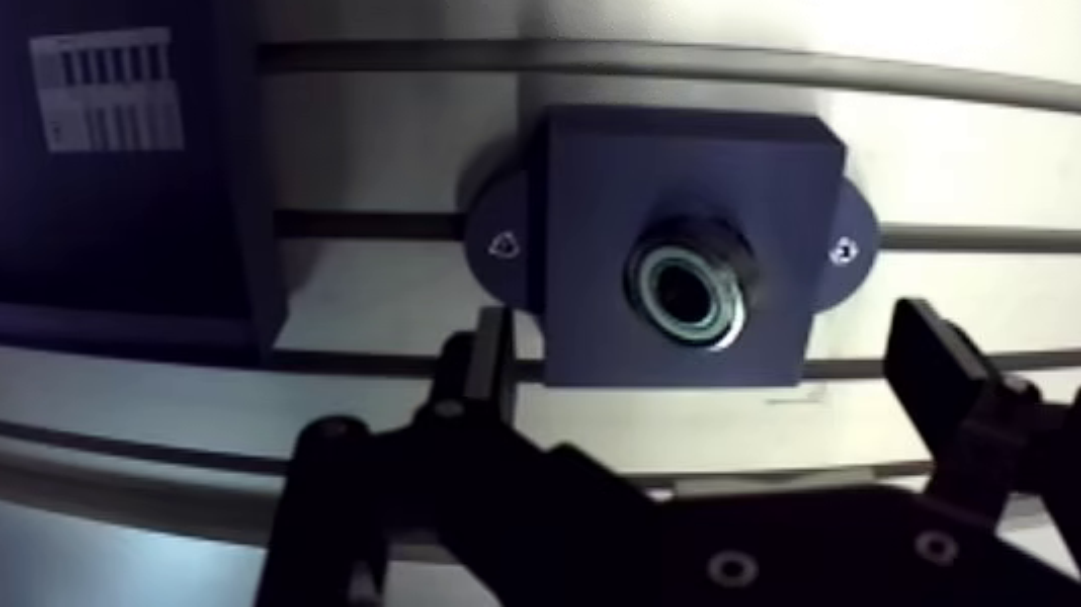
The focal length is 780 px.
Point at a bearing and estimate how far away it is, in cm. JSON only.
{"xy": [691, 286], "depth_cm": 19.5}
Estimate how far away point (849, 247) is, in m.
0.217
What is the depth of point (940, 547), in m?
0.079
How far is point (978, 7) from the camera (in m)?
0.190
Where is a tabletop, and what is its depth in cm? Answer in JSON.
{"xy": [1051, 110], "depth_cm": 20.7}
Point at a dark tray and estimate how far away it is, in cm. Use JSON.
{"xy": [77, 231], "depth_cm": 20.9}
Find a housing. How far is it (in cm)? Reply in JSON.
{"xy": [596, 181], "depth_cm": 18.8}
